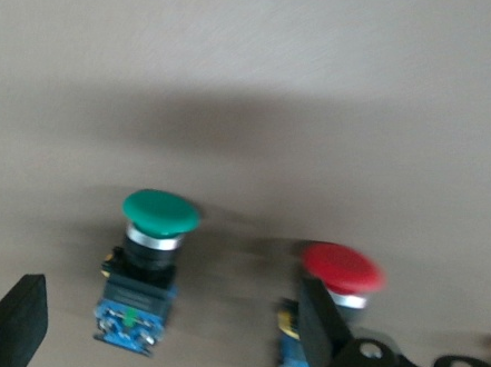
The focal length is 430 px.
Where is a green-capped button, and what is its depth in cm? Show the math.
Location: (159, 214)
Edge pixels: (124, 213), (198, 213)
Span in the image = 198 - 124 = 74 px
Physical span ~ 3.7 cm
Depth = focal length * physical span / span in the image = 430 * 3.7 / 74 = 21.5 cm
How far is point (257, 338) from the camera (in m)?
0.24
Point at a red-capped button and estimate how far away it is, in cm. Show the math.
Location: (344, 269)
Edge pixels: (304, 251), (380, 288)
Span in the image = sqrt((380 - 304)**2 + (288 - 251)**2) = 85 px
Physical span ~ 3.9 cm
Depth = focal length * physical span / span in the image = 430 * 3.9 / 85 = 19.7 cm
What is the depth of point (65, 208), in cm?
24.0
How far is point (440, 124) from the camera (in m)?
0.22
